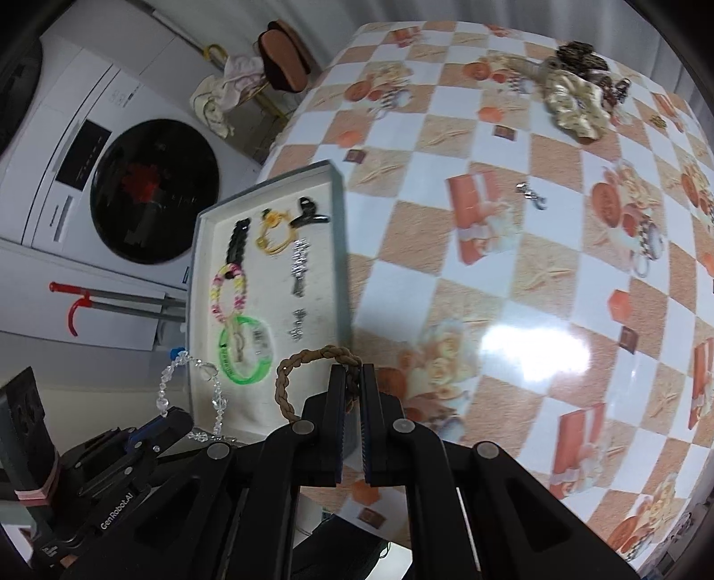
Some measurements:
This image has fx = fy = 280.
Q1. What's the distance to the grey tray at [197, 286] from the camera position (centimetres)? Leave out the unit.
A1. 32.3

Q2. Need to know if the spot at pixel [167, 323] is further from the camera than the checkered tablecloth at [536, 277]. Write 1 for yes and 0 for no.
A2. 1

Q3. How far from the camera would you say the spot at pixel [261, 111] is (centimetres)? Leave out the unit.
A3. 110.5

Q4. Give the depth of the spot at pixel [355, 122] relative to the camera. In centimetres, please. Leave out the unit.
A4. 29.9

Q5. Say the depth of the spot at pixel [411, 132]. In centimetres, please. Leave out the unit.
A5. 26.8

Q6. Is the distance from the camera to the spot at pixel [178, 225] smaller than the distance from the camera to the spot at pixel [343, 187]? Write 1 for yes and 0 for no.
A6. 0

